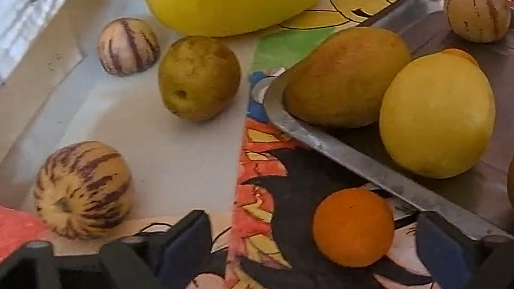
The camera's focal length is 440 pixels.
What's the distance from my viewpoint to the small orange located at (x=353, y=225)?
[A] 4.5 inches
[B] 6.5 inches
[B] 6.5 inches
For my lab report, what is the width of the small orange located at (x=353, y=225)?
[A] 1.3 inches
[B] 1.9 inches
[A] 1.3 inches
